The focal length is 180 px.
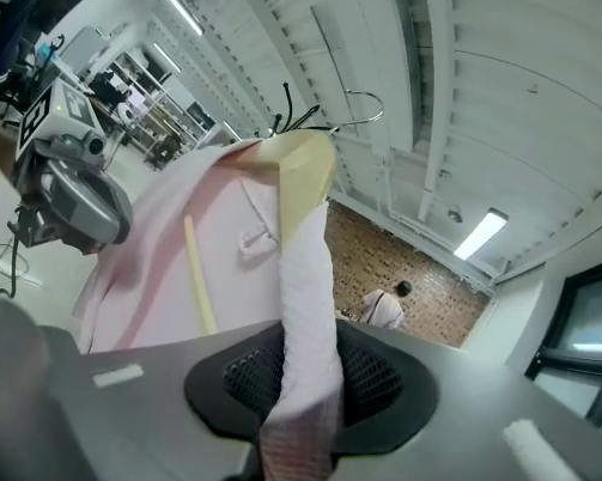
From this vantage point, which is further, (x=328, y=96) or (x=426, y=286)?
(x=426, y=286)

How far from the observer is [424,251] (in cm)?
268.2

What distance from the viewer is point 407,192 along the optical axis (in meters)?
2.427

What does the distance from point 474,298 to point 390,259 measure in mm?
1555

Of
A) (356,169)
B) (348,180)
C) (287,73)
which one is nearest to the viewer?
(287,73)

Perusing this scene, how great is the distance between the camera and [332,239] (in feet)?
11.936

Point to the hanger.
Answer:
(310, 166)

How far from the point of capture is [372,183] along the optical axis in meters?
3.092

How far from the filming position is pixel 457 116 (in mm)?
1017

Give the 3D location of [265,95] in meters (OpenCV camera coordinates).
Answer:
(-0.747, -2.807, 2.930)

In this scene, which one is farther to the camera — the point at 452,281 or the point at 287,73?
the point at 452,281

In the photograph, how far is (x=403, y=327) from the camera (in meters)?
2.448

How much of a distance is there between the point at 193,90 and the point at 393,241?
20.933 feet

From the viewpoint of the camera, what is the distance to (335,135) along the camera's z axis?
2.657m

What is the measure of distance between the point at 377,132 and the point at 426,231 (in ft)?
5.773

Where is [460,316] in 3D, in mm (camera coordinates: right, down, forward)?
(2417, 1205, 2086)

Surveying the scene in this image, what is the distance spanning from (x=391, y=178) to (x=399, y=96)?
4.228ft

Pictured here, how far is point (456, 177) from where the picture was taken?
1.536m
